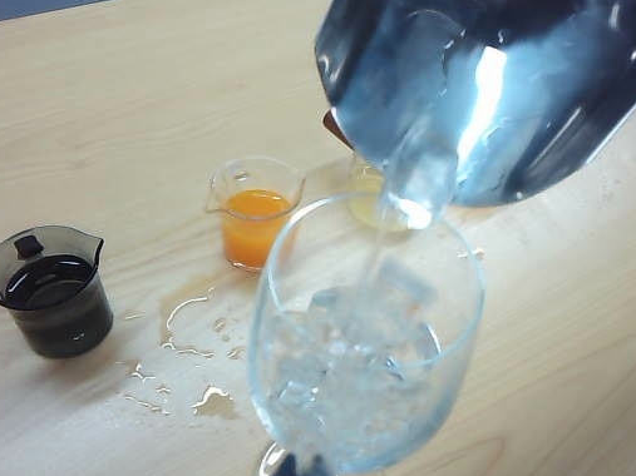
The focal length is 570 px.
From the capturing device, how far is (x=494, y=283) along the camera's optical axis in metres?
0.42

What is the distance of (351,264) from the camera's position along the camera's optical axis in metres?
0.42

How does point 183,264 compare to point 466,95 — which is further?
point 183,264

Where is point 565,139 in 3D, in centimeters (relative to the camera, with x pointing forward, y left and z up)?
(17.1, -7.5, 3.0)

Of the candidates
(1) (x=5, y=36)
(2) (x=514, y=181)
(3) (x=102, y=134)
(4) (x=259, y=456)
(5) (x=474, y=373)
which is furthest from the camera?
(1) (x=5, y=36)

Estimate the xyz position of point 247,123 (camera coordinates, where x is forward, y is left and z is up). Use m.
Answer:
(0.519, 0.063, 0.103)

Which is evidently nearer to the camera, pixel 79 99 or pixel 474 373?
pixel 474 373

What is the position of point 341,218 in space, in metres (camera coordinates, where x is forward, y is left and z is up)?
(0.452, -0.019, 0.015)

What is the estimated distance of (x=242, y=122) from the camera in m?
0.52

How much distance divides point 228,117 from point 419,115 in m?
0.37

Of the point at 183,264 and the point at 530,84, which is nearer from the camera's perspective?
the point at 530,84

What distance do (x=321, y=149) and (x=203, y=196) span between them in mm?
114

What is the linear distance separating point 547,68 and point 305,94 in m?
0.40

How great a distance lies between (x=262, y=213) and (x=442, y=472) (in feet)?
0.66

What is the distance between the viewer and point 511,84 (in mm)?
177

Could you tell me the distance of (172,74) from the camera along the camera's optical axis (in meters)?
0.56

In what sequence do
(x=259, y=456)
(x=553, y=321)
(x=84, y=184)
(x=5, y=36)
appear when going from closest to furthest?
(x=259, y=456)
(x=553, y=321)
(x=84, y=184)
(x=5, y=36)

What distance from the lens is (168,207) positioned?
445 millimetres

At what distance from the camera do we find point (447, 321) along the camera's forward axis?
0.40m

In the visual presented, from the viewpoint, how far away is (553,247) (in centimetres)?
44.9

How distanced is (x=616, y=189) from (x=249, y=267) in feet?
1.11

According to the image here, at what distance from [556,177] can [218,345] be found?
10.20 inches

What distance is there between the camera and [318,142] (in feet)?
1.67
